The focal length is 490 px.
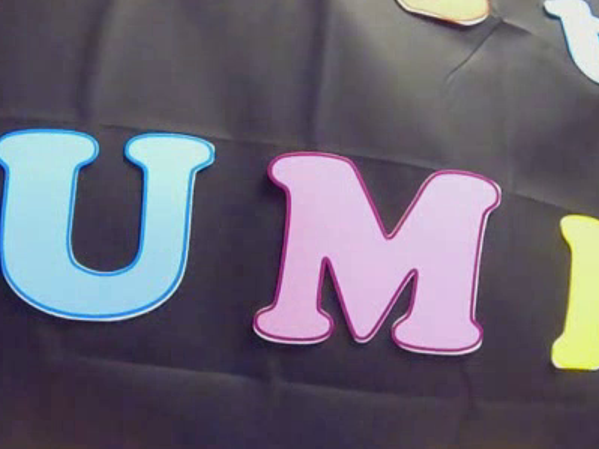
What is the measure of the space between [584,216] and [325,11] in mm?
557

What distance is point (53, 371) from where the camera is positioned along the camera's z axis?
1.984ft

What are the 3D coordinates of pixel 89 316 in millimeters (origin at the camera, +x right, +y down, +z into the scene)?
(-294, 141, 614)

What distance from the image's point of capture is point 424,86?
709 millimetres

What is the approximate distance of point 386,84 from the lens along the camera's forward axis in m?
0.70

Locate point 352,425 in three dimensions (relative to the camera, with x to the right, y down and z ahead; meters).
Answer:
(0.089, 0.338, 0.662)

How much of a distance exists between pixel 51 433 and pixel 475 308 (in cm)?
69.0

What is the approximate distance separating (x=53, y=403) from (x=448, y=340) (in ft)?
1.99

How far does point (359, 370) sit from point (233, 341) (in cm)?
19.2

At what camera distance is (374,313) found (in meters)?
0.67

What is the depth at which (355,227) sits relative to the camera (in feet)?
2.20

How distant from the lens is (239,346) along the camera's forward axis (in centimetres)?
65.0

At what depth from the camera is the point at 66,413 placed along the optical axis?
1.978ft

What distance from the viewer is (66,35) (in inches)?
25.16

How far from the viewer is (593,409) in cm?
71.6

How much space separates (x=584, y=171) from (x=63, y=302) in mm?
873

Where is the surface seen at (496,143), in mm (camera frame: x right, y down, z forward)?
(317, -156, 719)

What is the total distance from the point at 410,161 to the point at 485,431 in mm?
499
